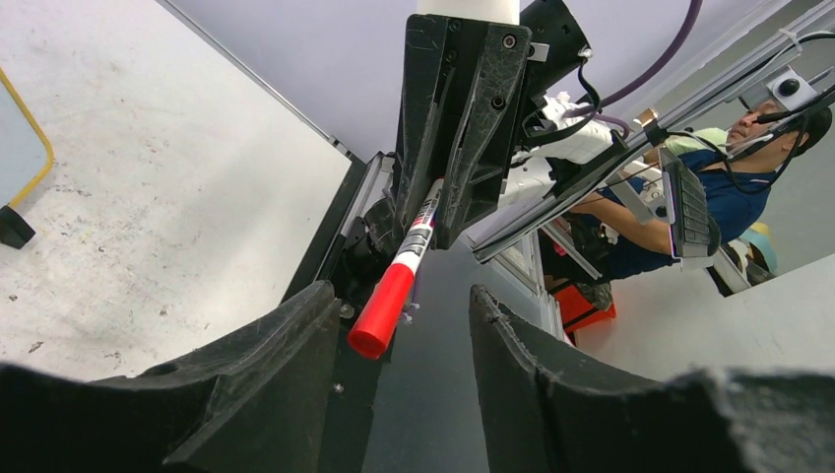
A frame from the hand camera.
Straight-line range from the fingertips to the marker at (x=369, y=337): 2.9 centimetres.
